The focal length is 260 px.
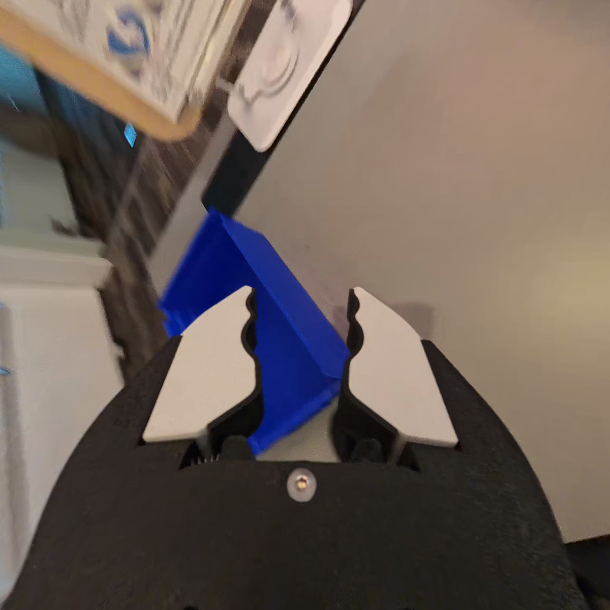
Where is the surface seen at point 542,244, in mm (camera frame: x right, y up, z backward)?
(216, 55, -232)

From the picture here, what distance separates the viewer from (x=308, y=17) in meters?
0.378

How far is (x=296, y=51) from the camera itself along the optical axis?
15.23 inches

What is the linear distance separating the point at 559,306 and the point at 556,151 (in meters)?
0.138

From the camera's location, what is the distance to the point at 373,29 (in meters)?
0.324

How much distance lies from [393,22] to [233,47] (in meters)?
1.881

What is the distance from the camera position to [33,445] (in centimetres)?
186.3

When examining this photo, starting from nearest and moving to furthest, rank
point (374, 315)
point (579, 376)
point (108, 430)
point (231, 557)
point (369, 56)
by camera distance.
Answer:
point (231, 557), point (108, 430), point (374, 315), point (579, 376), point (369, 56)

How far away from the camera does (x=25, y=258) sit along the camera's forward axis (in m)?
2.361

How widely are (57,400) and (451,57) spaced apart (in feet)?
10.016

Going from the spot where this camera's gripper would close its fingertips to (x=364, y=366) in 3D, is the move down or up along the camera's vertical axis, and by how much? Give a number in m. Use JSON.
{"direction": "down", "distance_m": 0.027}

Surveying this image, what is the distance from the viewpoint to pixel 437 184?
0.282 metres

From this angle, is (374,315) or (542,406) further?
(542,406)

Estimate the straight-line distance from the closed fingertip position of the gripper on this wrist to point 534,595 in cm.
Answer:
12.3

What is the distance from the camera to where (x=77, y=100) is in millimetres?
3672

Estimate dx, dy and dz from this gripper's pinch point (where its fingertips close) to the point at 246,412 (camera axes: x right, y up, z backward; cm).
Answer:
(-1.5, -3.7, 7.5)

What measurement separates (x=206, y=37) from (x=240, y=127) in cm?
18.4

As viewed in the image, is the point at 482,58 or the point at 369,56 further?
the point at 369,56

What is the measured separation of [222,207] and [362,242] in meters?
0.312

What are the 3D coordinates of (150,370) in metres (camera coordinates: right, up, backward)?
(-0.047, -0.020, -0.078)

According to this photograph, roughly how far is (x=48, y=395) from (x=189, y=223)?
8.425 feet

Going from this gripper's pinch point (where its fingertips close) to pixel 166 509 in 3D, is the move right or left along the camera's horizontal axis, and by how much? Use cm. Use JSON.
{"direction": "left", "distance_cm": 2.4}

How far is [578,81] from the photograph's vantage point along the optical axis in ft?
0.718

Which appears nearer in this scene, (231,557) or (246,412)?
(231,557)

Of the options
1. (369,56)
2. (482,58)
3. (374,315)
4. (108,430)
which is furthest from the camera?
(369,56)

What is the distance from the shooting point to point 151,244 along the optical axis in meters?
2.261

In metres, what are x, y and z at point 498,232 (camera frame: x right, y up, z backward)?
(0.190, 0.071, -0.251)
